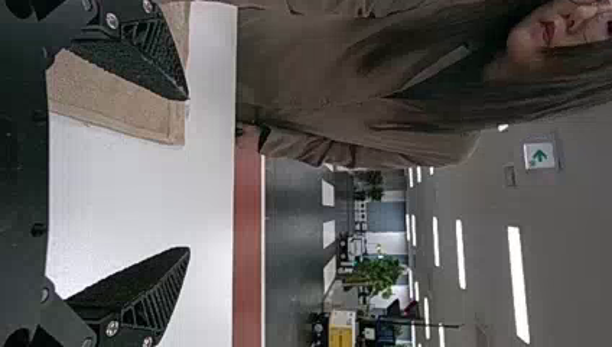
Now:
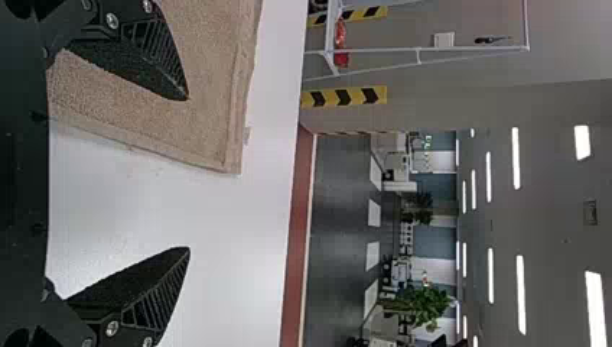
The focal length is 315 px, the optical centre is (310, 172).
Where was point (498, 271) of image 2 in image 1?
[442, 236]
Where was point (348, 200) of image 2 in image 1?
[301, 182]
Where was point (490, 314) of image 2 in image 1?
[436, 276]
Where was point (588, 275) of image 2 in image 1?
[509, 230]
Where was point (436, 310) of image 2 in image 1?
[390, 278]
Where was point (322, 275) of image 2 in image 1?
[280, 256]
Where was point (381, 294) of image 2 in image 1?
[340, 269]
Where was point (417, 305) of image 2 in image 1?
[373, 276]
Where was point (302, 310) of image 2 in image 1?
[262, 290]
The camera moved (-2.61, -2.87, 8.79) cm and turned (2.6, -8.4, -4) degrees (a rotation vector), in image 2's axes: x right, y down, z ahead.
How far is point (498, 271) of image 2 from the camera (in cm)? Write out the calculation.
Match in image 1: (442, 236)
Lens distortion: small
Without the rotation = (442, 236) rotated by (-2.6, 8.4, 4) degrees = (496, 268)
Parallax in y = 268 - 271 = -3 px, too small to triangulate
Depth ≈ 681.4 cm
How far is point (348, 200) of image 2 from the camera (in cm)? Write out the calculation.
Match in image 1: (301, 182)
Lens distortion: small
Without the rotation = (301, 182) rotated by (-2.6, 8.4, 4) degrees = (346, 197)
Parallax in y = 197 - 200 = -3 px, too small to triangulate
Depth ≈ 478.5 cm
